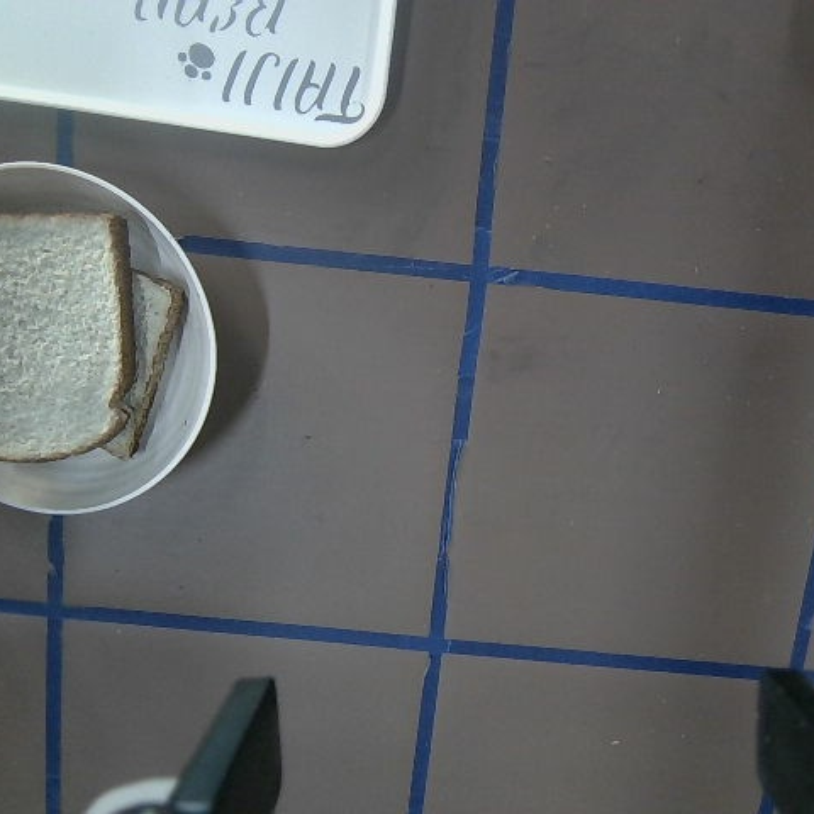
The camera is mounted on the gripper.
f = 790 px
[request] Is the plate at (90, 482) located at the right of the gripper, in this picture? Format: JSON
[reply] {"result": false}
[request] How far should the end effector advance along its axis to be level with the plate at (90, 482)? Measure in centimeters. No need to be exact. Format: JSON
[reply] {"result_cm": 31}
